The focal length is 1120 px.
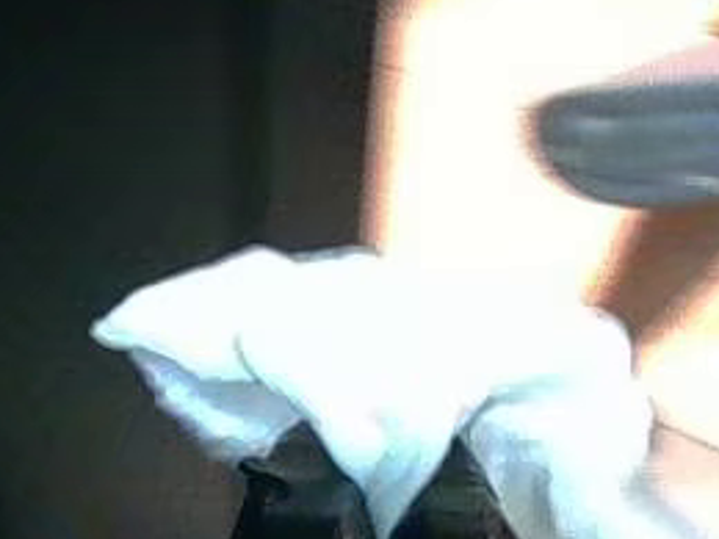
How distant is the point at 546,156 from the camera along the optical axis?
0.860 m

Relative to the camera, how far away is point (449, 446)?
0.093 meters

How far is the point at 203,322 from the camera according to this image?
0.109 metres

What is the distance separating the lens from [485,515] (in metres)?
0.083

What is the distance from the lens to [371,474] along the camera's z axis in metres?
0.087

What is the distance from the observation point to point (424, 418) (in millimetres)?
94
